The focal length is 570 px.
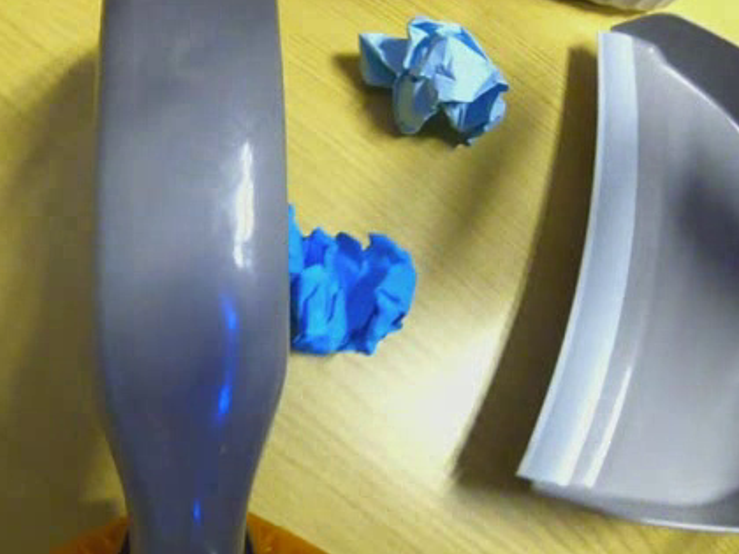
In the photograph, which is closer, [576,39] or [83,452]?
[83,452]

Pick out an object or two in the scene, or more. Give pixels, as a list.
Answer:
- broom [190,206]

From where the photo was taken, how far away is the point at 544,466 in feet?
0.523

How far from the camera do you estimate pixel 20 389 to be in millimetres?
145

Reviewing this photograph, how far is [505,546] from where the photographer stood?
0.567 ft

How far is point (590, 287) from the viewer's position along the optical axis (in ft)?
0.590

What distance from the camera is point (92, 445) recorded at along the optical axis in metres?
0.147

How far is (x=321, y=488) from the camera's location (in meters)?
0.162

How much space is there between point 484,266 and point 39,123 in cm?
16.2

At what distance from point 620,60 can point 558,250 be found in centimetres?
10.1

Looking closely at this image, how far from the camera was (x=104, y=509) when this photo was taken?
143mm

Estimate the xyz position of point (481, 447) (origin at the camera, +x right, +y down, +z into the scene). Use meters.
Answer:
(0.039, 0.062, 0.178)

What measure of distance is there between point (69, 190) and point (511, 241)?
0.150 metres

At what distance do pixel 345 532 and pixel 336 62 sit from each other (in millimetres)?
183

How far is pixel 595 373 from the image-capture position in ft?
0.578

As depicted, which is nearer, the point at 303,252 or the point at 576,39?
the point at 303,252

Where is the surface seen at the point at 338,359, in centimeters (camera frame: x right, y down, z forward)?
(-0.9, 2.8, 17.2)
